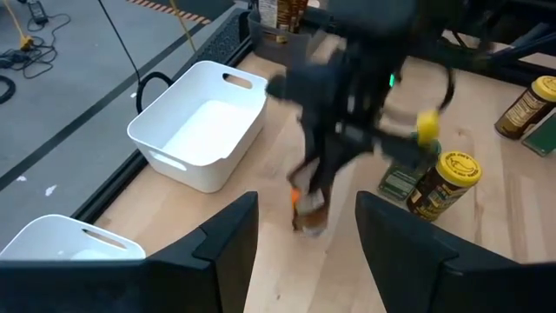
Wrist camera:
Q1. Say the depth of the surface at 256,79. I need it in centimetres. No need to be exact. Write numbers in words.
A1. Forty-six centimetres

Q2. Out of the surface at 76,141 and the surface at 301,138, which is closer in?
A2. The surface at 301,138

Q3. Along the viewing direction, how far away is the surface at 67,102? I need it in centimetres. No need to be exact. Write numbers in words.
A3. One hundred sixty-nine centimetres

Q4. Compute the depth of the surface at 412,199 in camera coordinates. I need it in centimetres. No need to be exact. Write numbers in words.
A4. Forty centimetres

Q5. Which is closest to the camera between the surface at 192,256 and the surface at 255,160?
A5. The surface at 192,256

